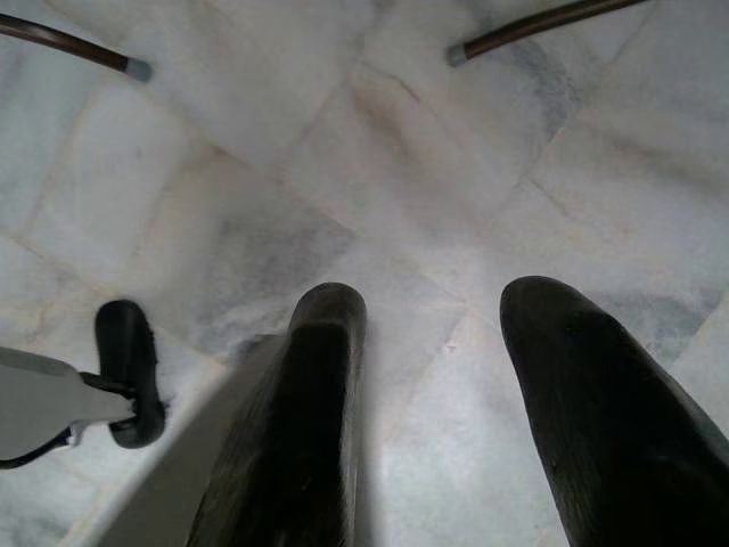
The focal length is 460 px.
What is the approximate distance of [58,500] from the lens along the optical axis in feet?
2.088

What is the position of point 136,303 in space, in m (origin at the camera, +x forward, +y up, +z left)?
(0.624, -0.049, 0.311)

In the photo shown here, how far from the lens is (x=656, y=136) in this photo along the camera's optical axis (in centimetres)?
62.5

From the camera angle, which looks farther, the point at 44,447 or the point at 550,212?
the point at 550,212

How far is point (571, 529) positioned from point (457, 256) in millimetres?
569

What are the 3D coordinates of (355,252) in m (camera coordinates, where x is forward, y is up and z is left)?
(0.628, 0.021, 0.012)

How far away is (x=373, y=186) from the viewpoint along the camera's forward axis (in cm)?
62.5

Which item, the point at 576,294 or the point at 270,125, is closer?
the point at 576,294

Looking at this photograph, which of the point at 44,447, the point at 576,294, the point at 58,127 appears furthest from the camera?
the point at 58,127

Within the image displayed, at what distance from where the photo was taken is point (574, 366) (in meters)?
0.069

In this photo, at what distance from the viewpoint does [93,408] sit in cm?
49.6

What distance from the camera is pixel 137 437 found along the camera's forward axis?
1.958ft

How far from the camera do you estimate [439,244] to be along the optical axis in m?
0.629

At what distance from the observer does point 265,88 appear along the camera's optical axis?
62.0cm

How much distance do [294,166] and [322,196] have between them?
5.6 cm

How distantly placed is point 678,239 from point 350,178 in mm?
459

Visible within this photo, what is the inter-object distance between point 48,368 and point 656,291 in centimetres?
73.3

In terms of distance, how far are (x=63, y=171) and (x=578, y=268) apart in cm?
71.2

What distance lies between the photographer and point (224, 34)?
2.024 ft

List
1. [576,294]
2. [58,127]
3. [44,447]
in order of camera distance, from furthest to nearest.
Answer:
[58,127]
[44,447]
[576,294]

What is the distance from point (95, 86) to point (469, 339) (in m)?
0.612

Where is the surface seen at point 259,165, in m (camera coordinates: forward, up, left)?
(0.624, 0.138, 0.143)
